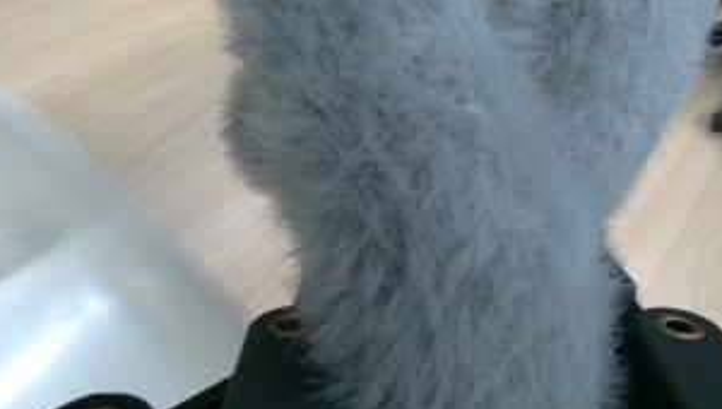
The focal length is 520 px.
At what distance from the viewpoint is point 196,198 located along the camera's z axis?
28.3cm

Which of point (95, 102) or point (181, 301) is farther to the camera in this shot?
point (95, 102)

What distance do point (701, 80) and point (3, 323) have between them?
52.1 centimetres

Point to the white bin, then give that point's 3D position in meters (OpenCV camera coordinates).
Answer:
(6, 318), at (-0.152, 0.049, 0.237)

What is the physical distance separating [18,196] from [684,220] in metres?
0.410

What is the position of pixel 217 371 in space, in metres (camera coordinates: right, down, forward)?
(-0.066, 0.078, 0.247)

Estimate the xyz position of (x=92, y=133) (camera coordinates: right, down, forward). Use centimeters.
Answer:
(-13.9, -3.7, 28.5)

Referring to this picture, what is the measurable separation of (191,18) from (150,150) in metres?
0.096

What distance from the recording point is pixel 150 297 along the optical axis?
0.255 m

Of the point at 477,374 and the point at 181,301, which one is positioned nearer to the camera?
the point at 477,374

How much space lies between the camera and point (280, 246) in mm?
282

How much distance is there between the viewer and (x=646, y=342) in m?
0.069

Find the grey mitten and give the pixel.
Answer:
(463, 162)

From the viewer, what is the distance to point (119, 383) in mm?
236

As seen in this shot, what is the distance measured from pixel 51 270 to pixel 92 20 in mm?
151

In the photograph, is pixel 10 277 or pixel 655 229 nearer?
pixel 10 277

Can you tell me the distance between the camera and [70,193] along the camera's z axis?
0.879 ft

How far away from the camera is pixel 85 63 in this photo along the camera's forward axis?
30.1cm

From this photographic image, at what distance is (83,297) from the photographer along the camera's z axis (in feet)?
0.812
